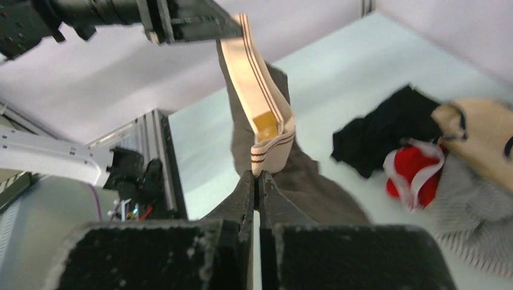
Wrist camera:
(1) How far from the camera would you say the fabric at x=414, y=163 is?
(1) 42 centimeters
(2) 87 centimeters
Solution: (1)
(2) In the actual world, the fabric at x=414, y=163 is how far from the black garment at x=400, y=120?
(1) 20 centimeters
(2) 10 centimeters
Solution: (2)
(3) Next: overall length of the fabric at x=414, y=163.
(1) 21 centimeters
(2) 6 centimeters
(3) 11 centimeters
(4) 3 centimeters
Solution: (3)
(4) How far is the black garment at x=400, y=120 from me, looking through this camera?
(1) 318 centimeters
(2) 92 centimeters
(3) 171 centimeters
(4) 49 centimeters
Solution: (4)
